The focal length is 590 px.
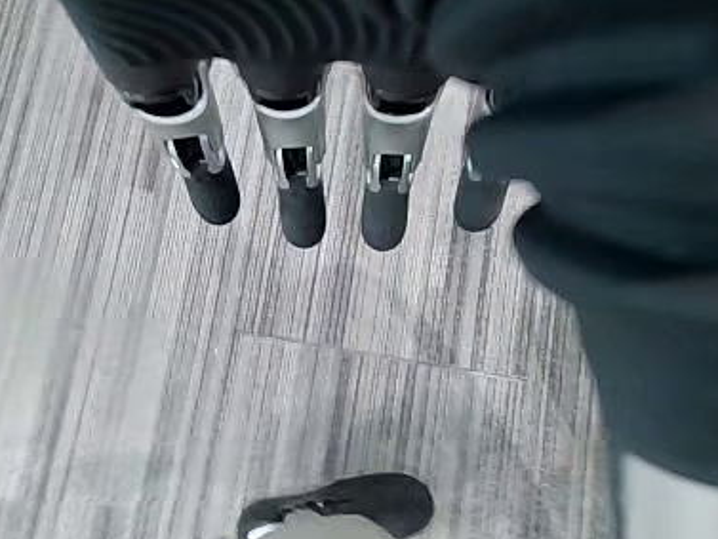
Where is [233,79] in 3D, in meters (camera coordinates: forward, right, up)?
(0.631, -0.128, 0.193)

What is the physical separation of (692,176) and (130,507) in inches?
22.33

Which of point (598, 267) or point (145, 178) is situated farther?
point (145, 178)

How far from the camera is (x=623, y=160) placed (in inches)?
2.29

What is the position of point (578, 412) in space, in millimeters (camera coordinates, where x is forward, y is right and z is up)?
(586, 218, -143)

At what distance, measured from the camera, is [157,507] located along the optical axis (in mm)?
523

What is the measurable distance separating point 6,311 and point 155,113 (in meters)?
0.530

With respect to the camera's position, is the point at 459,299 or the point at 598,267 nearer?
the point at 598,267

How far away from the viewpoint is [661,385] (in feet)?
0.231

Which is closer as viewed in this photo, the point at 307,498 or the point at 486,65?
the point at 486,65

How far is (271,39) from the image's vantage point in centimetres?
8.3

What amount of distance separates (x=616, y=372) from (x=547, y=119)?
34 mm

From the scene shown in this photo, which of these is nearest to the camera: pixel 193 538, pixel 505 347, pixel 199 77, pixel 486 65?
pixel 486 65

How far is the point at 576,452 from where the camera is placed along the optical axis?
576mm

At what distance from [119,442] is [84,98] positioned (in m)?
0.341

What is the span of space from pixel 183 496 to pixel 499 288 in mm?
365

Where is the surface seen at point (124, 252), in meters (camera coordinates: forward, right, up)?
(0.578, -0.225, 0.016)

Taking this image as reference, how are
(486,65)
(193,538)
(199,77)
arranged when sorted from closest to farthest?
(486,65)
(199,77)
(193,538)

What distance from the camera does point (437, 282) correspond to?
0.604m

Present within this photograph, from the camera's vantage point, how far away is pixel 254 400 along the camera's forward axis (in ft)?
1.825

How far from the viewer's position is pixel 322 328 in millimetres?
580

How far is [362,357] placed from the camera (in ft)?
1.894

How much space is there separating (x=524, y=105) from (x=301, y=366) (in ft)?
1.709
